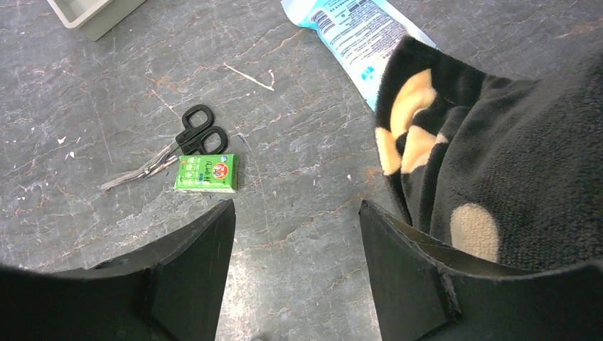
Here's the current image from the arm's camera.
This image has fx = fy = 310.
- Let me know the depth of point (559, 89). Roughly is fine. Write numbers in words.
- one hundred twenty-five millimetres
- What's the spatial distance between point (263, 314) and point (141, 69)? Roughly is fine. Write numbers in words.
- three hundred three millimetres
- checking depth order, point (263, 314) or point (207, 259) nearer the camera?
- point (207, 259)
- Compare the depth of point (223, 314) and point (227, 100). Which is farther?
- point (227, 100)
- What is the depth value of point (36, 87)? Roughly is fine. Write numbers in words.
- three hundred seventy-eight millimetres
- I need to know: is point (141, 69) over 240 millimetres from the camera? Yes or no?
- yes
- If I drew a straight line from point (36, 87) to point (559, 89), how long would it be? Roughly is fine. Write numbers in words.
- five hundred six millimetres
